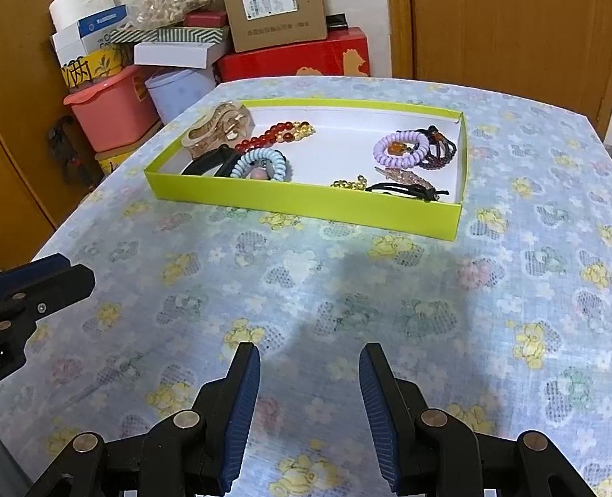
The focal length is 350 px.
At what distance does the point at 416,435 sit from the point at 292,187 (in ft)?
0.651

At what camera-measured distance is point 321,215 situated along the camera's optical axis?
0.838ft

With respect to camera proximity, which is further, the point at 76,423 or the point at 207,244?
the point at 207,244

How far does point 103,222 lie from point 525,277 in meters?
0.375

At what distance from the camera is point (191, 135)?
1.114 ft

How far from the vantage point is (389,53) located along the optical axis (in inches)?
36.27

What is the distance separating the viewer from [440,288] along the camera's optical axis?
203 millimetres

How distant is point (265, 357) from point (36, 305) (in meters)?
0.128

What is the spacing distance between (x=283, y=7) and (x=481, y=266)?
816 mm

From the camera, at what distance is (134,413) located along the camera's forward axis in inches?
6.73

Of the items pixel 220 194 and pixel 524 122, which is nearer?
pixel 220 194

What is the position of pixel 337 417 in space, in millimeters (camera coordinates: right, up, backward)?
(16, -85, -159)

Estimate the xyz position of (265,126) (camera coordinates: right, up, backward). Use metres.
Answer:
(-0.047, 0.142, -0.382)

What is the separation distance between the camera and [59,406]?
0.175 metres

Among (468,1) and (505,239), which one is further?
(468,1)

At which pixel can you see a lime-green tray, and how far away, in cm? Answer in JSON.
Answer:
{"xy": [303, 203], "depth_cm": 25.3}

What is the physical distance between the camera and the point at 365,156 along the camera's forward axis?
1.016 feet

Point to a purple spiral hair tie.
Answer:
[400,149]

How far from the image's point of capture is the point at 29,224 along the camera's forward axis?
2.322ft
